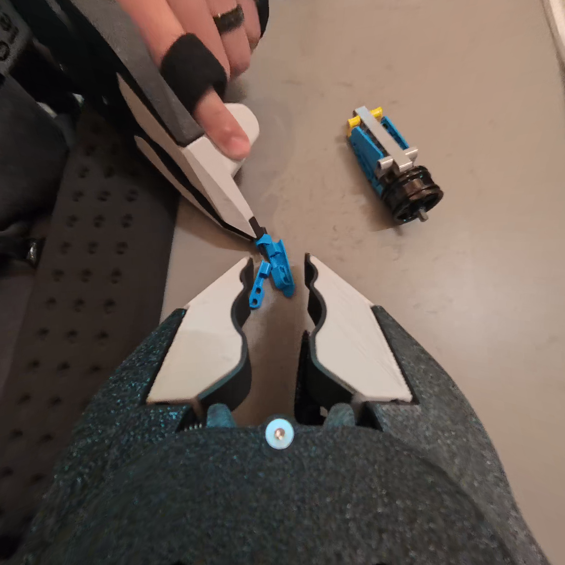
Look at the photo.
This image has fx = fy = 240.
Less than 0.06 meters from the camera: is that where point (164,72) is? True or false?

false

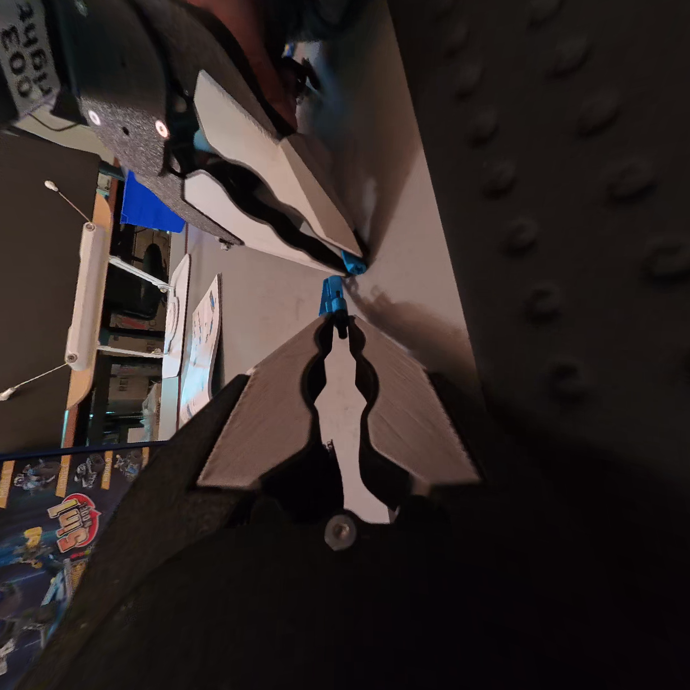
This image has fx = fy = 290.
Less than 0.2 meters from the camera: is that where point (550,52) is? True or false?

true

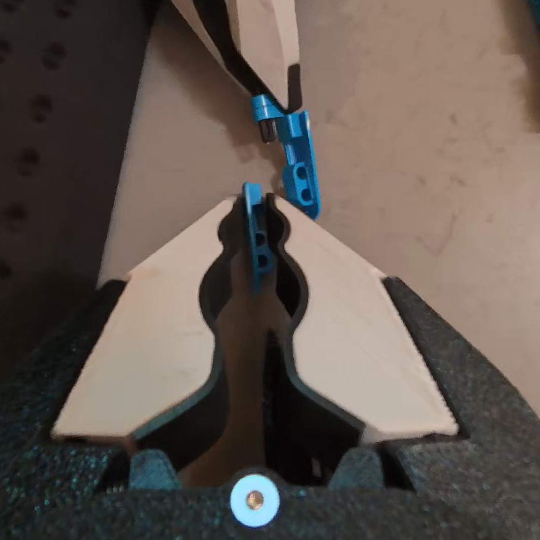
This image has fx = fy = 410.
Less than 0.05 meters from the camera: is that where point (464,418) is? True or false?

false

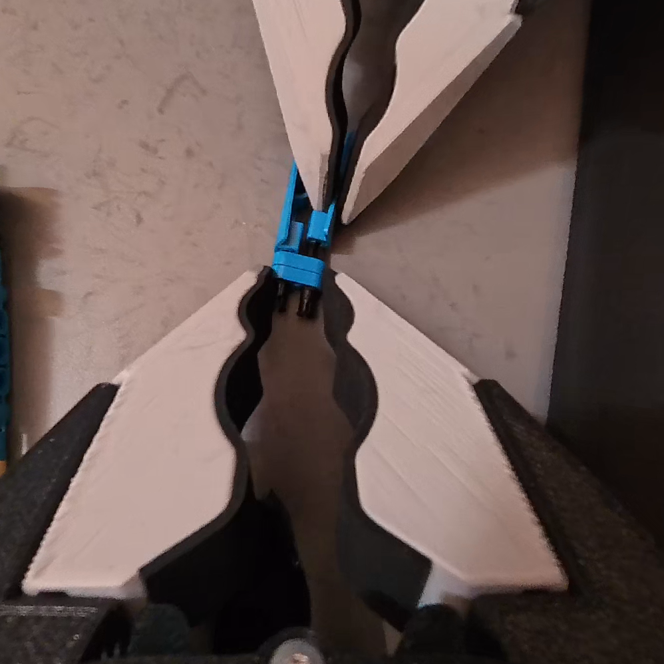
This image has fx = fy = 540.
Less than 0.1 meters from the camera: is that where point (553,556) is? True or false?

true

